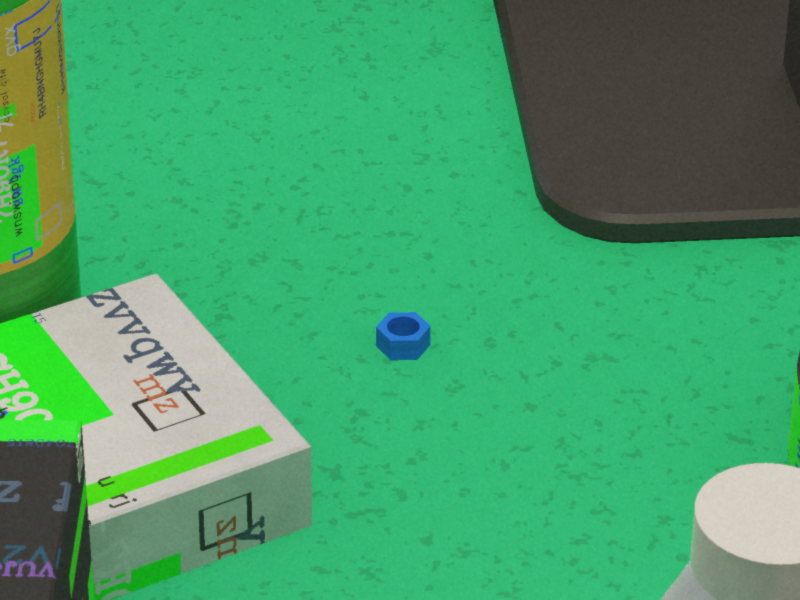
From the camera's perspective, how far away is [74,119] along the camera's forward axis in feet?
2.916

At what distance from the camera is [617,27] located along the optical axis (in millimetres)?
916

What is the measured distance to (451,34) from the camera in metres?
0.931

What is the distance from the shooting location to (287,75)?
91.0 cm

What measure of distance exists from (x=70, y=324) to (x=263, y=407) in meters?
0.061

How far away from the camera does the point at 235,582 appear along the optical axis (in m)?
0.719

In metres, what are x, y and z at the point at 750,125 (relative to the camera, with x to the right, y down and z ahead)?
(0.104, -0.052, 0.871)

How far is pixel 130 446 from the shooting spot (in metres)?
0.719

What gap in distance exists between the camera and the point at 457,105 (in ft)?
2.943

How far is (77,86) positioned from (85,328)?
0.164 meters

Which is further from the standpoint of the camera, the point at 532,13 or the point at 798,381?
the point at 532,13

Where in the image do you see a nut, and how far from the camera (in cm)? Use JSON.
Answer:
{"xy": [403, 336], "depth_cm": 79.0}

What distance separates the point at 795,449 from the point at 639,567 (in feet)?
0.173

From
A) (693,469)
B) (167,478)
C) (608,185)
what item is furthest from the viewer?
(608,185)

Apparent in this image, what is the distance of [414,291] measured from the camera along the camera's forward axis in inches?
32.22

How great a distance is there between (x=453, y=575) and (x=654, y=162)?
181 mm

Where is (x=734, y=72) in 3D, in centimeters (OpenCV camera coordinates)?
(10.2, -6.9, 89.5)

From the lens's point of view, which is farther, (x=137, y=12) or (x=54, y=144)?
(x=137, y=12)
